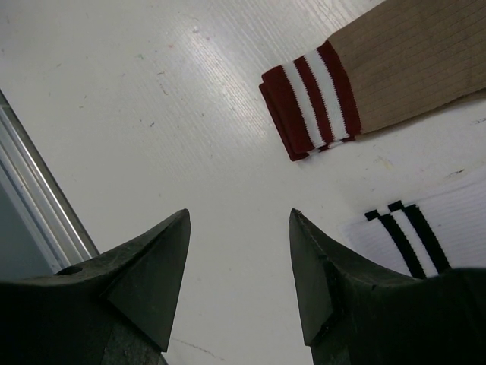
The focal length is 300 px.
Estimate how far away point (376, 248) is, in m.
0.226
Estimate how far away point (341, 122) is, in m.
0.224
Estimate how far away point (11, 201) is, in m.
0.441
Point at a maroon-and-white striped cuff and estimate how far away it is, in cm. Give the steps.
Pixel: (307, 91)
Edges: (294, 60), (330, 146)
Size in pixels = √((330 - 294)² + (146 - 60)²) = 93 px
True size ≈ 7.2 cm
Depth = focal length · true size / size in pixels = 300 · 7.2 / 93 = 23.2 cm
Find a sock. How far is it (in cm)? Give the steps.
Pixel: (408, 57)
Edges: (361, 16), (402, 121)
Size in pixels = √((402 - 361)² + (121 - 16)²) = 113 px
True size ≈ 7.9 cm
Depth = focal length · true size / size in pixels = 300 · 7.9 / 113 = 21.0 cm
